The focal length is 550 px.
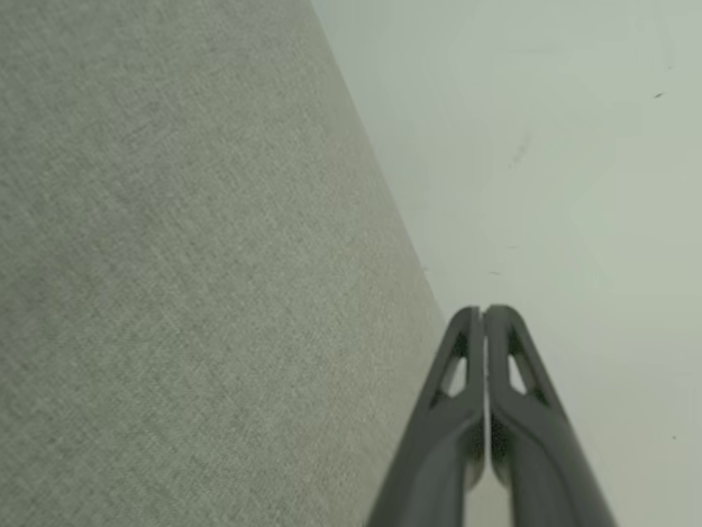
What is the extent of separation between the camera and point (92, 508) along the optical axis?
153 mm

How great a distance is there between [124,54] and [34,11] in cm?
3.0

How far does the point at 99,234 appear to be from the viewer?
0.574ft

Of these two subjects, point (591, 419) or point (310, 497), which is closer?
point (310, 497)

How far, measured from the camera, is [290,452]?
0.724 feet

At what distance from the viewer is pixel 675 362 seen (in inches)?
28.85

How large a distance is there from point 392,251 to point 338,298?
104mm

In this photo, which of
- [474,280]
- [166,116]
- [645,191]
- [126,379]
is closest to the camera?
[126,379]

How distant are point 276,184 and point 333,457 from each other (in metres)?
0.124

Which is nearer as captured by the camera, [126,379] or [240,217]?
[126,379]

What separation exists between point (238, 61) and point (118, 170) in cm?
10.2

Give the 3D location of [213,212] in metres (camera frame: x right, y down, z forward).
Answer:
(-0.049, -0.019, 0.220)

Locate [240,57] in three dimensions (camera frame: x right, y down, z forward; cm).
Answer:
(-4.8, -9.4, 26.8)

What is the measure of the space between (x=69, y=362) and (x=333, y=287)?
0.140 m

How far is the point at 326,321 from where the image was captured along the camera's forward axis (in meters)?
0.267

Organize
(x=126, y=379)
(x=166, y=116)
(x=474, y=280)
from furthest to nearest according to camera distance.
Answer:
1. (x=474, y=280)
2. (x=166, y=116)
3. (x=126, y=379)

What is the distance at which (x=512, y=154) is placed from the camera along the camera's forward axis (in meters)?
0.647

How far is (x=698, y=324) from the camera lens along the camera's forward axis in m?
0.694

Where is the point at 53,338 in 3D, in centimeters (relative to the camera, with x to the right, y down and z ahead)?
(-7.4, 1.9, 15.6)

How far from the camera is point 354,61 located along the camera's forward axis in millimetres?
641

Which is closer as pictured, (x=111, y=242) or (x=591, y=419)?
(x=111, y=242)

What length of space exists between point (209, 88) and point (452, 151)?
0.468 m

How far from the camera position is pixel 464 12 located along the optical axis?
1.919ft
